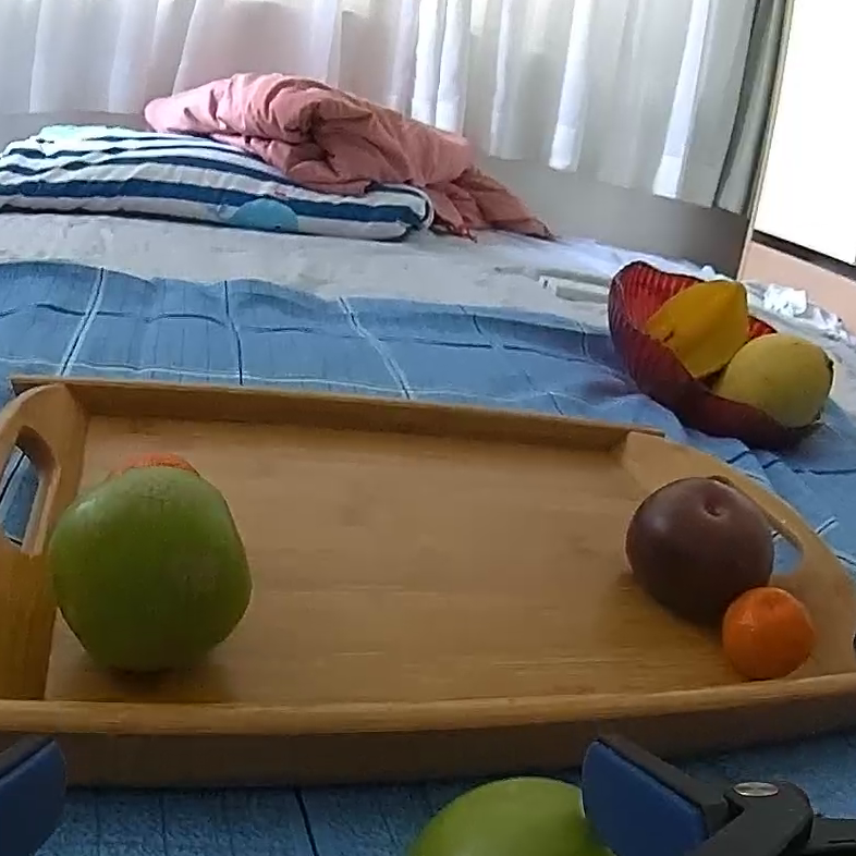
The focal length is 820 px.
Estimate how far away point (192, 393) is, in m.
0.41
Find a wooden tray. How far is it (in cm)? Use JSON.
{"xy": [443, 622], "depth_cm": 29.2}
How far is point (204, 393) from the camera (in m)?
0.41
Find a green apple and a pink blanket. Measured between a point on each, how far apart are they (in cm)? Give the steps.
Green apple: at (151, 570), depth ≈ 21.4 cm
Pink blanket: at (334, 132), depth ≈ 110.6 cm
Gap across the image ≈ 62.5 cm
Depth gap = 110.6 − 21.4 = 89.2 cm
Total distance = √(gap across the image² + depth gap²) = √(62.5² + 89.2²) = 108.9 cm
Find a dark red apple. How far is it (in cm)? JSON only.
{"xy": [699, 548], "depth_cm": 30.2}
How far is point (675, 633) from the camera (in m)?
0.31
